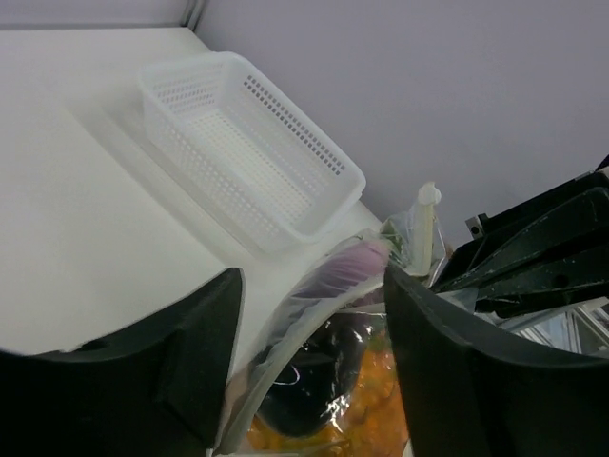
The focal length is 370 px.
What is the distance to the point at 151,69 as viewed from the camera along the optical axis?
1.706ft

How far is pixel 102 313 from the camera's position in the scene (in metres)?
0.399

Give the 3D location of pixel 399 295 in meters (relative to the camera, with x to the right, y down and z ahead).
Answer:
(0.030, 0.022, 0.125)

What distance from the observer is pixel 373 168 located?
32.53 inches

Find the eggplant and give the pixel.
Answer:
(313,381)

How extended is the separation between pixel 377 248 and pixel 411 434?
0.445 feet

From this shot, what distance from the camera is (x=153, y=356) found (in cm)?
7.1

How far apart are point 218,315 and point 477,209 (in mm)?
752

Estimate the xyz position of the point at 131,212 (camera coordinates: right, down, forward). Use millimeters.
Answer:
(-235, -22, 490)

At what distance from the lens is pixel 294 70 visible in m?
0.811

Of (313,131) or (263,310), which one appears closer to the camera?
(263,310)

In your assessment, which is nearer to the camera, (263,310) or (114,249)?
(114,249)

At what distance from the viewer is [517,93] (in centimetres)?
64.5

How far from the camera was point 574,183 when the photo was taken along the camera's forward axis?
0.224 meters

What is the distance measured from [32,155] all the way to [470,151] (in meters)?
0.712

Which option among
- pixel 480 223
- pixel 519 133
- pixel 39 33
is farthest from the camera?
pixel 519 133

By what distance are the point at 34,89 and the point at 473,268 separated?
0.605 m

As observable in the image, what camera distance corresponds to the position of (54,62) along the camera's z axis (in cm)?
56.5
